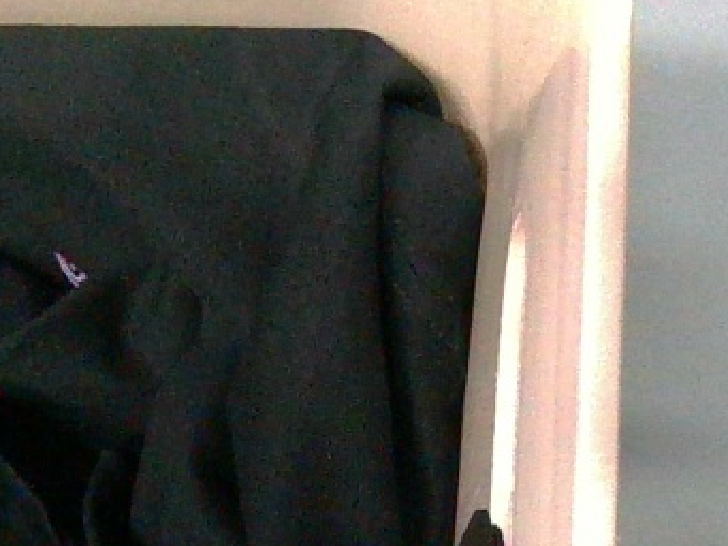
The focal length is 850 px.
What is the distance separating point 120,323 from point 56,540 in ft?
0.197

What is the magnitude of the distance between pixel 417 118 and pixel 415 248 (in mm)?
29

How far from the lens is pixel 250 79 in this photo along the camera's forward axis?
20.4cm

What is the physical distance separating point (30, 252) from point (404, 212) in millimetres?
117

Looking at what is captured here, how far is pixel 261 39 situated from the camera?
205 millimetres

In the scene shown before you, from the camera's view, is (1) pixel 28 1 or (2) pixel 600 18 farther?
(1) pixel 28 1

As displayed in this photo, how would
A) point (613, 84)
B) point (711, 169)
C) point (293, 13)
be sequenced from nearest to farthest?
point (613, 84), point (293, 13), point (711, 169)

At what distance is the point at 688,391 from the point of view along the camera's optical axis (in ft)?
1.262

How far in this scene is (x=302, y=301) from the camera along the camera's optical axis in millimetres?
169

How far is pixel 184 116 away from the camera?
0.208m

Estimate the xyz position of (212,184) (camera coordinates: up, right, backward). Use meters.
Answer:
(0.021, -0.036, -0.206)

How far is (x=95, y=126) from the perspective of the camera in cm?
21.3

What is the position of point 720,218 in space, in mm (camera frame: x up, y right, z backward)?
(26, 172, -403)

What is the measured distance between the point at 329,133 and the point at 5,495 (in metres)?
0.131

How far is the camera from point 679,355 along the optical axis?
38.9cm

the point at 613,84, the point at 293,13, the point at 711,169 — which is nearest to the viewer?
the point at 613,84

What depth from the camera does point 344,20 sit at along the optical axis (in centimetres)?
19.5

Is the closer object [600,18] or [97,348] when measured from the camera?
[600,18]

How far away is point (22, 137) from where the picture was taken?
0.220 metres

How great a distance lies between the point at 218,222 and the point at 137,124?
0.031 meters

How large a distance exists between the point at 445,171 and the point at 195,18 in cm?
8.0

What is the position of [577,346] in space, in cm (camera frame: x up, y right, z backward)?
(-0.6, 1.7, -6.8)
